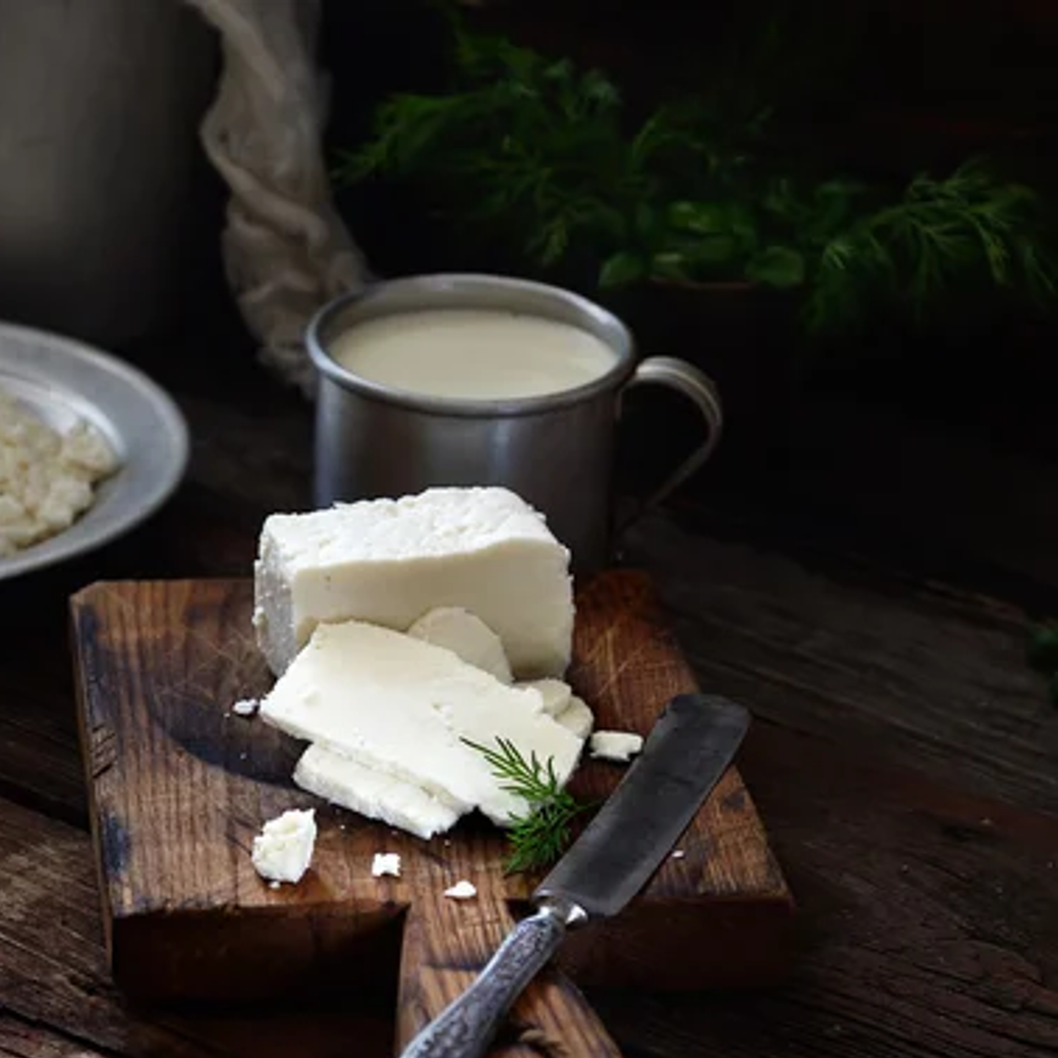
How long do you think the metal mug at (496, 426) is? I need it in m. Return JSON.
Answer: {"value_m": 0.130}
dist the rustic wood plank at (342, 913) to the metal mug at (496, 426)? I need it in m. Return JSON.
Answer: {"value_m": 0.209}
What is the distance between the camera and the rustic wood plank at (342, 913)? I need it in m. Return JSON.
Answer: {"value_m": 0.947}
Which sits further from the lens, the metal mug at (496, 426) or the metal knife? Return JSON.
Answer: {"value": "metal mug"}
